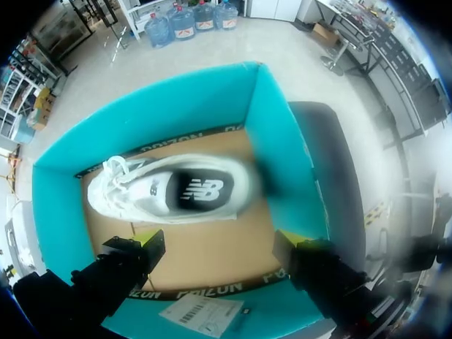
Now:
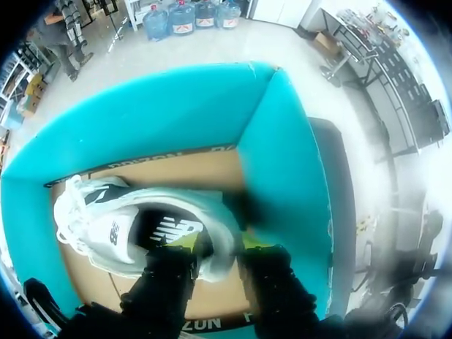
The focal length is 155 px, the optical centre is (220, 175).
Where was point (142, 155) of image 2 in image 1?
[170, 137]
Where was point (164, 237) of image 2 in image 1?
[192, 196]
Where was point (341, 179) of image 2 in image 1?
[338, 151]
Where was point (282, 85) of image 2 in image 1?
[264, 75]
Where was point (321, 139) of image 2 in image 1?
[316, 118]
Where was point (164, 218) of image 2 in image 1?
[192, 180]
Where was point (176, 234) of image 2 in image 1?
[202, 191]
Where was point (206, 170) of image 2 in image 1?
[222, 146]
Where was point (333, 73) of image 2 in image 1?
[335, 62]
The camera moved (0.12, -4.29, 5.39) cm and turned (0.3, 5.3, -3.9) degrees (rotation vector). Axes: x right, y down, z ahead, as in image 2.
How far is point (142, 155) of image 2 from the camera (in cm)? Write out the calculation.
Same point in image 1: (170, 137)
Lens distortion: too large to triangulate
Depth ≈ 17.9 cm
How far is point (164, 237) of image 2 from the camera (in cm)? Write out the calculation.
Same point in image 1: (192, 196)
Lens distortion: too large to triangulate
Depth ≈ 15.4 cm
